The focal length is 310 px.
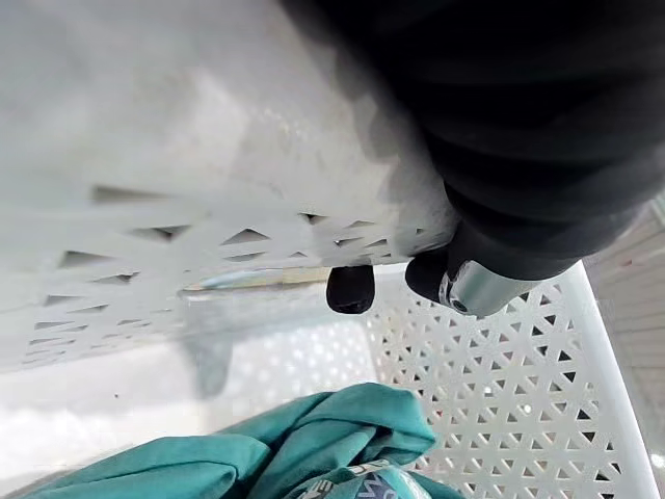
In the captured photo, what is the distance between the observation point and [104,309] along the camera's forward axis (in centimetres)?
9.3

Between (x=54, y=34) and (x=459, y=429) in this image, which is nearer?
(x=54, y=34)

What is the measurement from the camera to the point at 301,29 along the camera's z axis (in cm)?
3.8

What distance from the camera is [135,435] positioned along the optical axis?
0.180 metres

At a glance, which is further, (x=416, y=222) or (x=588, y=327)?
(x=588, y=327)

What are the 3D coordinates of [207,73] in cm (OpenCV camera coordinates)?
(-1.5, -2.1, 3.7)

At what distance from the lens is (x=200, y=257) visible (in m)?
0.069

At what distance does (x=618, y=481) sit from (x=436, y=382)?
0.336 ft

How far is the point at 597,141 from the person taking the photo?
42mm

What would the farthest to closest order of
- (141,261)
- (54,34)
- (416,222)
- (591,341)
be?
1. (591,341)
2. (416,222)
3. (141,261)
4. (54,34)

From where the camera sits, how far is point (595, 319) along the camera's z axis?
0.164m

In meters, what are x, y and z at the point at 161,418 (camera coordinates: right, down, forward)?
(-0.107, 0.096, 0.190)

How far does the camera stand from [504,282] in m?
0.082

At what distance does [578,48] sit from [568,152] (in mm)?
13

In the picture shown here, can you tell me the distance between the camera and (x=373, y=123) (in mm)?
52

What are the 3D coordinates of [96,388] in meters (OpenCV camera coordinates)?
(-0.136, 0.072, 0.176)

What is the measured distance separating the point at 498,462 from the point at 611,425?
67mm

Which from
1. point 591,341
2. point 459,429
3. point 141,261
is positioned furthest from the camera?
point 459,429

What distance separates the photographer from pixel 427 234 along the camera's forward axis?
0.095 m

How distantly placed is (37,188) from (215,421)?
0.211 metres

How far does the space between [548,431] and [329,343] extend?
6.33 inches

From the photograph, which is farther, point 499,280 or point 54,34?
point 499,280

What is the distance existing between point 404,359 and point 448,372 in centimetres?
4.0
